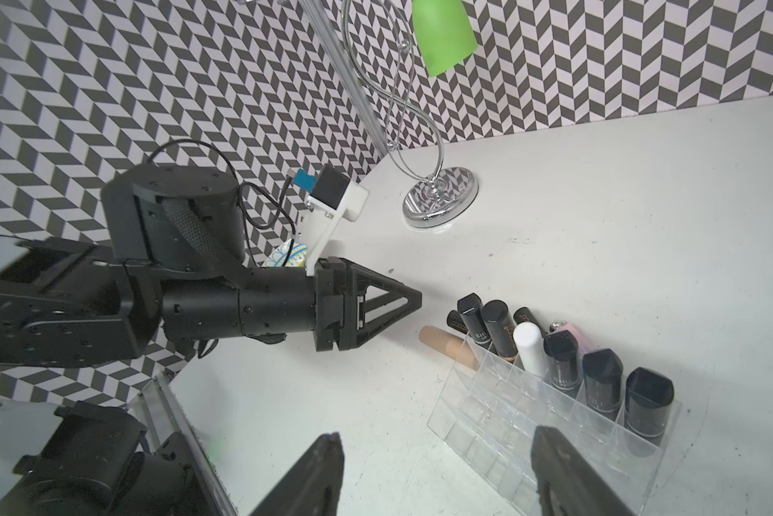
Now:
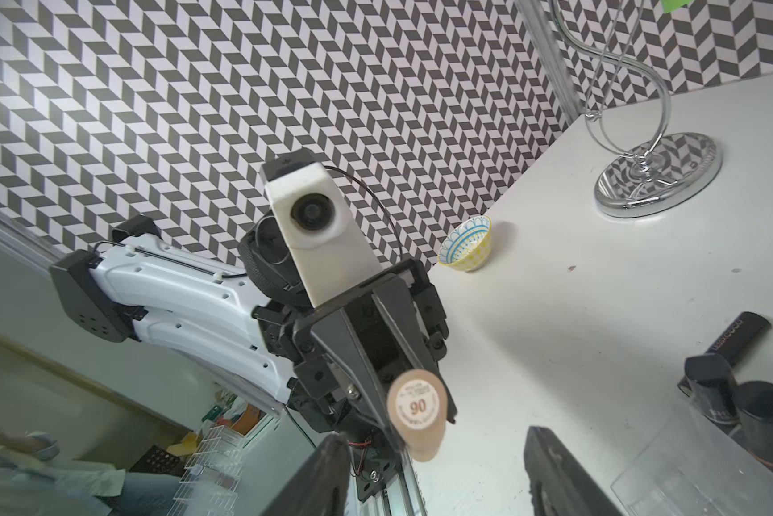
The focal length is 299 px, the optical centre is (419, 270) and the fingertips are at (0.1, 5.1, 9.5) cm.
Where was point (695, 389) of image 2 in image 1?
[465, 321]
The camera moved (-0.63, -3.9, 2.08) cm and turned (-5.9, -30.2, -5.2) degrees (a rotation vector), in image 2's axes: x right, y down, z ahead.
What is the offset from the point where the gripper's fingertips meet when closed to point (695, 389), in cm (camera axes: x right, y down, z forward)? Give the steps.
Same point in image 1: (465, 321)
Lens distortion: small
Corrected for the turn = (465, 321) rotated by (5.9, 30.2, 5.2) degrees = (653, 312)
Disparity in y = 312 − 389 = -77 px
Pixels from centre = 312 − 270 = 42 px
Depth = (focal length × move down − pixels from centre × move ahead) / disparity = (299 × (-3.9) − 42 × 2.08) / (-77) = (-1166.1 − 87.36) / (-77) = -1253.46 / (-77) = 16.3 cm
Right of the camera ≈ 15.0 cm
Down from the camera ≈ 6.1 cm
From the fingertips = (right, down, depth) − fingertips = (15.0, 6.1, 16.3) − (0.1, 5.1, 9.5) = (14.9, 1.0, 6.8) cm
Between the fingers? no
